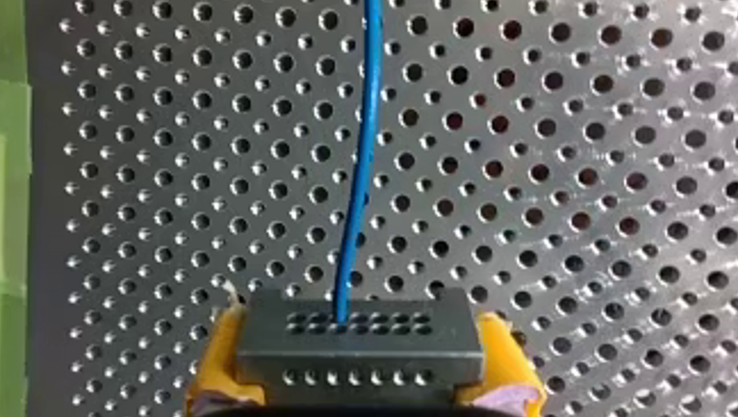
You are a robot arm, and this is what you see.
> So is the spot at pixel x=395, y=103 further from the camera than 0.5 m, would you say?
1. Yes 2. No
2. No
